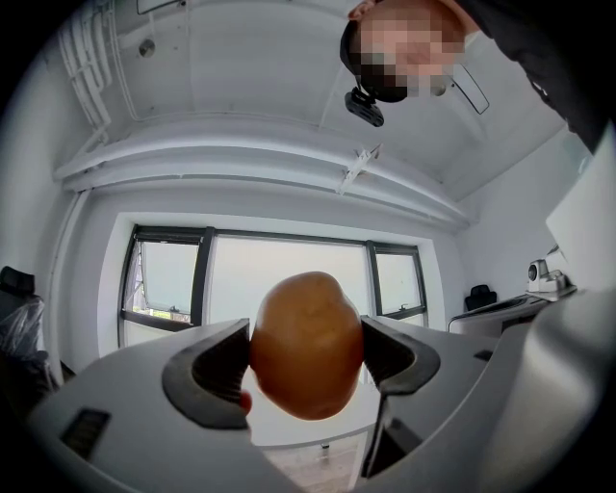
### Please report the distance between the lens and the point at (x=282, y=128).
1: 1.25 meters
2: 1.79 meters
1

### Do you think the point at (x=328, y=310) or the point at (x=320, y=241) is closer to the camera?
1: the point at (x=320, y=241)
2: the point at (x=328, y=310)
2

### Find which of the point at (x=245, y=224) and the point at (x=347, y=287) lies farther from the camera.
1: the point at (x=245, y=224)
2: the point at (x=347, y=287)
2

### depth from camera for the point at (x=390, y=183)
1: 0.32 meters
2: 1.09 meters
3: 0.17 meters
4: 0.59 meters
2

### I want to know how far the point at (x=339, y=219) is from the camera.
1: 1.23 meters
2: 0.85 meters
1

